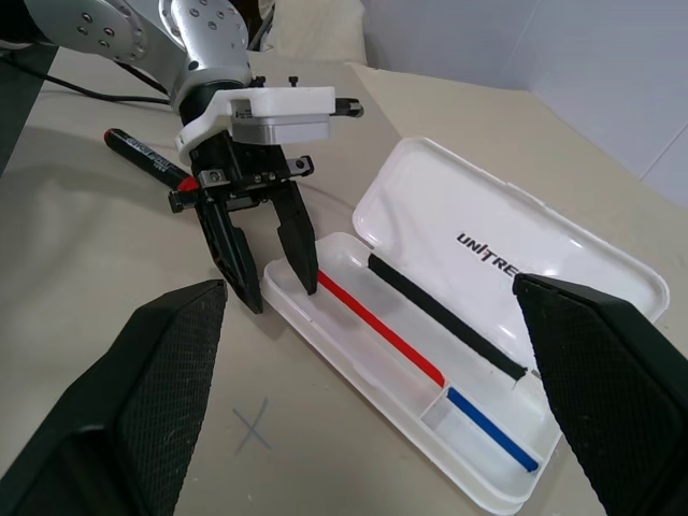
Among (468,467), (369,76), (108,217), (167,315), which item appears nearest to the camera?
(167,315)

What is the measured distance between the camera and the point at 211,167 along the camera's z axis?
0.831 feet

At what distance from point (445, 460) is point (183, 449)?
0.615 feet

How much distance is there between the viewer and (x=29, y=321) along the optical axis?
228mm

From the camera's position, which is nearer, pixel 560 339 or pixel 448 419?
pixel 560 339

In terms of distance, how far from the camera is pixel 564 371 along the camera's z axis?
0.265 ft

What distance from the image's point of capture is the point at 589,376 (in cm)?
7.3

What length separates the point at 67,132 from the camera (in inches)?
13.94

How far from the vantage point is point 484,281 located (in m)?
0.287

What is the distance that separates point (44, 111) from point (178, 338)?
1.304 ft

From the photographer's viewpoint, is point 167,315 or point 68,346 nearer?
point 167,315

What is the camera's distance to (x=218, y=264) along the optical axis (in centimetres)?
26.7

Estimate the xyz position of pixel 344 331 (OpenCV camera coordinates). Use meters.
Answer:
(0.004, 0.049, 0.280)

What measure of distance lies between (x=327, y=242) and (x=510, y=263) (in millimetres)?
136

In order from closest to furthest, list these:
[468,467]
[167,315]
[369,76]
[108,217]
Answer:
1. [167,315]
2. [468,467]
3. [108,217]
4. [369,76]

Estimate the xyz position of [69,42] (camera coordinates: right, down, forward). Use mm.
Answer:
(-162, -130, 252)

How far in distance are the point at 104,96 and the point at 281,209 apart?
249 millimetres

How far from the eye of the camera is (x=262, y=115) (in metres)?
0.182

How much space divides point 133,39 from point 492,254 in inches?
10.31

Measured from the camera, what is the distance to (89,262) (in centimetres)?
26.5

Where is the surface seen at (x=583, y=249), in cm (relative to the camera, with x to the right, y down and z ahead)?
(14.9, -0.5, 25.5)

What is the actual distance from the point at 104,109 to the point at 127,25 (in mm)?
180
